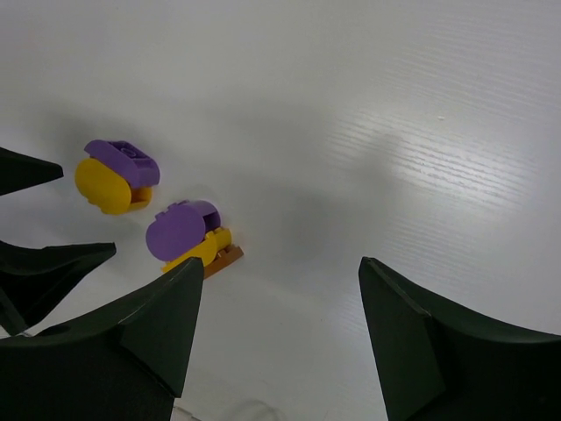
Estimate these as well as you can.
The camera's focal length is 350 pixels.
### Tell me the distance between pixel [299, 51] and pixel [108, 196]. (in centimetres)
approximately 20.9 cm

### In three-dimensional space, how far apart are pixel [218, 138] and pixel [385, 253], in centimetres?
approximately 17.5 cm

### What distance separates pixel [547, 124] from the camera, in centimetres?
approximately 24.3 cm

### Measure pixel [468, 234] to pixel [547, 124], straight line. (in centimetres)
approximately 9.5 cm

